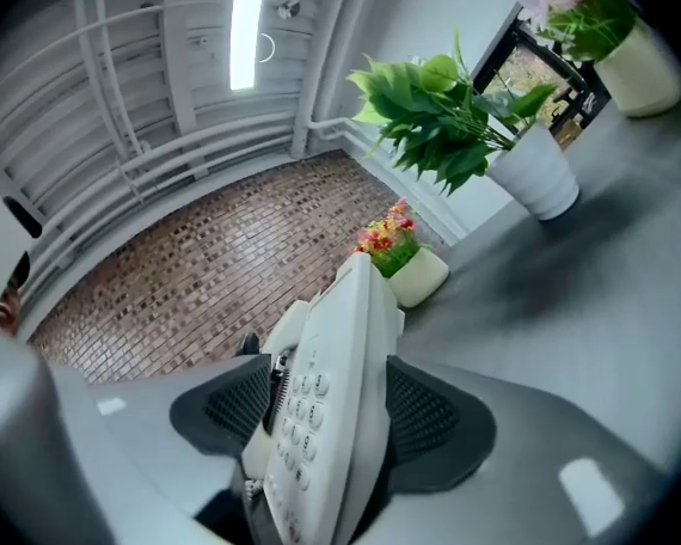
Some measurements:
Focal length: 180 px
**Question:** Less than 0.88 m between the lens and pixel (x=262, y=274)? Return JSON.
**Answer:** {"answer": false}

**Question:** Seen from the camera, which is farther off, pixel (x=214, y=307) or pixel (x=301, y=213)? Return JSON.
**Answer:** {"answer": "pixel (x=301, y=213)"}

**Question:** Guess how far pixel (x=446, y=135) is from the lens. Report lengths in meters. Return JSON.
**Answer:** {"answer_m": 0.16}

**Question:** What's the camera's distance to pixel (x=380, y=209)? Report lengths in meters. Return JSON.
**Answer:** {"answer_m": 2.03}

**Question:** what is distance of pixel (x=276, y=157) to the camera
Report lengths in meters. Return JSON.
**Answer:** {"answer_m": 1.91}

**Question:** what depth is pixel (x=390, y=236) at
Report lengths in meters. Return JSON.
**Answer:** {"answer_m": 0.32}

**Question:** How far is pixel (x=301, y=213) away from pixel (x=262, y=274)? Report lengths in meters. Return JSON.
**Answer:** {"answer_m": 0.72}

